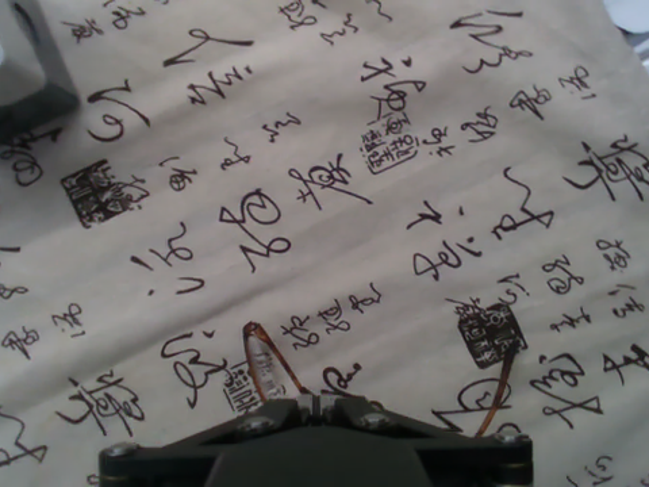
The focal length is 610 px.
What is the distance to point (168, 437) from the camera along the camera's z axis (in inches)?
13.37

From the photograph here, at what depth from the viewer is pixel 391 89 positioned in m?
0.34

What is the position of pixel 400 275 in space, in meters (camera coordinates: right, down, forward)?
(0.042, 0.018, 0.338)

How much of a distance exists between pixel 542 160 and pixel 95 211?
0.25 m

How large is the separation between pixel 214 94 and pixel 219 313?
12.1 centimetres

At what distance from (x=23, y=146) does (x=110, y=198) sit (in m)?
0.06

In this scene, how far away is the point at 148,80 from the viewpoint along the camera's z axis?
33.9cm

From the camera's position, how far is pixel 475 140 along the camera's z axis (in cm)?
33.8

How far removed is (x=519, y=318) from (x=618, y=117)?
0.12 metres

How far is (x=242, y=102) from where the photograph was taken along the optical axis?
1.110ft

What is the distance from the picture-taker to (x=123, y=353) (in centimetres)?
34.0

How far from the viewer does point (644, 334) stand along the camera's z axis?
337 mm

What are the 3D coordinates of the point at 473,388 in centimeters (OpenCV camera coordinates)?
(8.2, 8.0, 33.8)

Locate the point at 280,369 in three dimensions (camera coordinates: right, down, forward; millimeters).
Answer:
(-24, 70, 339)

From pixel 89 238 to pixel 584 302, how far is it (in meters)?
0.28

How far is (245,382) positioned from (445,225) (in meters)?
0.14

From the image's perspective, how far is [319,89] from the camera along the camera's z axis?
33.7cm

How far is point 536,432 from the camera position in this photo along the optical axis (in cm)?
33.7
